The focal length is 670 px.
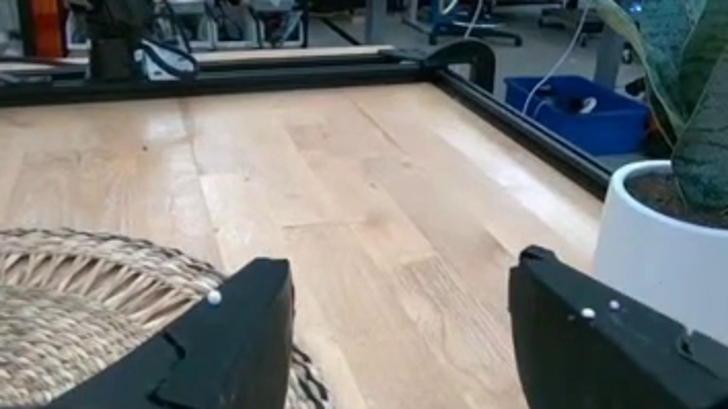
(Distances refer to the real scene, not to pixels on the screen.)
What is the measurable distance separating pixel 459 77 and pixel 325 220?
35.9 cm

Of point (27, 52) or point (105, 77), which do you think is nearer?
point (105, 77)

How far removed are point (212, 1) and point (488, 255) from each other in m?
2.10

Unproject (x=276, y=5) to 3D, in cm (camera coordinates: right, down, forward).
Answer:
(-31.0, -70.4, 229.9)

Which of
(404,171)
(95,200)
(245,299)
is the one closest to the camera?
(245,299)

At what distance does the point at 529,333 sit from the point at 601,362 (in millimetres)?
20

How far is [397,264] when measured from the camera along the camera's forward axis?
43.9cm

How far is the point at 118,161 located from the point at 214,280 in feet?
0.69

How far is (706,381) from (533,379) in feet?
0.11

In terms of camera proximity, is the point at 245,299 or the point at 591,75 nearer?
the point at 245,299

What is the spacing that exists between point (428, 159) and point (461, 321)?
23.7 centimetres

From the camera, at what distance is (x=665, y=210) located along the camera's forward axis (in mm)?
375

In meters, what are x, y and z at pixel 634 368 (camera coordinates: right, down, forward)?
(0.028, 0.017, 0.071)

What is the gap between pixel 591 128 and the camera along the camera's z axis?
2.76m

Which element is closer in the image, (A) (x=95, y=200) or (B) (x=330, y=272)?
(B) (x=330, y=272)

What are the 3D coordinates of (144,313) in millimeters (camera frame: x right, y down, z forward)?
(-122, 60, 371)

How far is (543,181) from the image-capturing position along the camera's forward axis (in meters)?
0.56

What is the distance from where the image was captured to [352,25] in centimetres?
314.1

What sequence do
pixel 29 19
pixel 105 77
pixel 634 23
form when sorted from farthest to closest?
pixel 29 19
pixel 105 77
pixel 634 23

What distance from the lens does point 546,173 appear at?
583 mm

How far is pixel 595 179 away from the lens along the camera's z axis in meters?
0.55

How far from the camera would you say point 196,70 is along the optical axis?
0.72m

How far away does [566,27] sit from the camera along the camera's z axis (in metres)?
3.94
